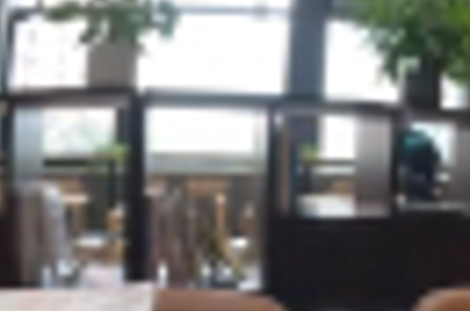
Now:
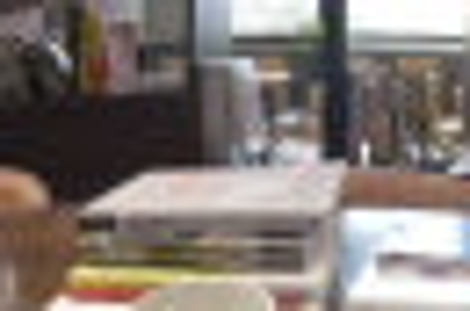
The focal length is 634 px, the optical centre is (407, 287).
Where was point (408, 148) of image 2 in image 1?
[200, 268]
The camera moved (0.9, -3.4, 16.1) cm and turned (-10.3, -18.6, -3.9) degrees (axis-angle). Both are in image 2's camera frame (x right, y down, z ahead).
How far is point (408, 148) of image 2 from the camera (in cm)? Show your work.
Same point in image 1: (200, 268)
Lens distortion: too large to triangulate
Depth by eye ≈ 171.0 cm
